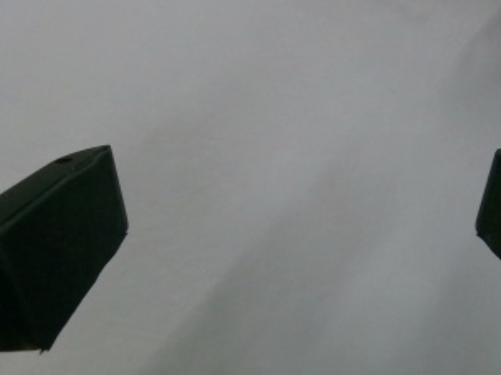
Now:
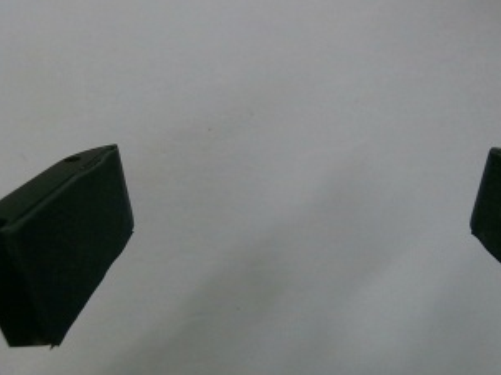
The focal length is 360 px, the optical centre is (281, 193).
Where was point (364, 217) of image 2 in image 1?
[254, 367]
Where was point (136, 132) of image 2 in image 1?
out of view
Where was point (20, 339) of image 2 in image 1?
on the gripper
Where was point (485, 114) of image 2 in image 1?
[391, 201]
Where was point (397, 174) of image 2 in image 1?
[292, 300]
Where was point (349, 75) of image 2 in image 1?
[234, 174]
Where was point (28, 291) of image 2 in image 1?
on the gripper
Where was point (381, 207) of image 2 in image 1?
[273, 349]
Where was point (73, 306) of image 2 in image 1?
on the gripper
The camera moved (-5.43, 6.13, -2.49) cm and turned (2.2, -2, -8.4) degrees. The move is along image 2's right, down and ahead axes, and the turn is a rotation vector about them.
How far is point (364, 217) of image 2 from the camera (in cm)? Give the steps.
In image 1: (254, 367)
Lens distortion: small
Corrected for the turn = (254, 367) rotated by (-2.2, 2, 8.4) degrees = (240, 379)
Shift in y = 379 - 217 = 162 px
Pixels from centre = 379 - 193 = 186 px
Depth = (focal length * move down - pixels from centre * move ahead) / shift = (360 * 6.13 - 186 * (-2.49)) / 162 = (2206.8 - (-463.14)) / 162 = 2669.94 / 162 = 16.5 cm
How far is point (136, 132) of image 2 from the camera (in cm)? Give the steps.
In image 1: out of view, so can't triangulate
Estimated depth ≈ 17.8 cm
